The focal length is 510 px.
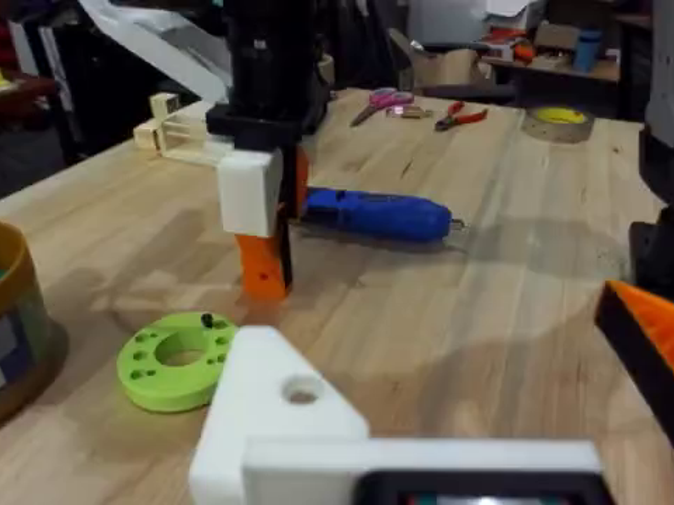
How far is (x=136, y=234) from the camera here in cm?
55.6

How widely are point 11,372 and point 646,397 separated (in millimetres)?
359

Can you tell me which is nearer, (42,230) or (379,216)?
(379,216)

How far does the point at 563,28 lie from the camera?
1.778 m

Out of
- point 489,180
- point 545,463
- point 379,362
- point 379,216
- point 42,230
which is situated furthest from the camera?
point 489,180

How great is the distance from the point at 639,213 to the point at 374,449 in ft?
1.948

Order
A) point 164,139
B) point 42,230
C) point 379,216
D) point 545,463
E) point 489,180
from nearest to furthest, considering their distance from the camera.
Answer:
point 545,463 → point 379,216 → point 42,230 → point 489,180 → point 164,139

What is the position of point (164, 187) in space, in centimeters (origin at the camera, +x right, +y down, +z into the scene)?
(-21.4, -8.1, 65.2)

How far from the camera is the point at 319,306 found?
0.449m

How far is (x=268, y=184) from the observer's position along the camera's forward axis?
0.355 m

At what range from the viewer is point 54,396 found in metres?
0.370

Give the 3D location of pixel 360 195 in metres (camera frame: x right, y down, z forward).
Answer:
(0.025, -0.059, 0.534)

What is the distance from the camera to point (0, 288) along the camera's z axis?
31.6cm

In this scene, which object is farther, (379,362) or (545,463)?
(379,362)

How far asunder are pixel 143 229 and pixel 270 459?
506 mm

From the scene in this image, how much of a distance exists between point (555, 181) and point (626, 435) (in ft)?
1.311

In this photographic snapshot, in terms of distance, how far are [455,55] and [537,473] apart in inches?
58.96

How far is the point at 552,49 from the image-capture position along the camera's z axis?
1835 millimetres

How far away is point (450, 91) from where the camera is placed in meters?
1.278

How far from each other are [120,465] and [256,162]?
0.208 meters

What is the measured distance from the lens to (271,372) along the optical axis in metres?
0.140

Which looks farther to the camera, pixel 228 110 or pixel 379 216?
pixel 379 216

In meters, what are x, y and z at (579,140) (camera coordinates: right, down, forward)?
(0.373, -0.172, 0.769)
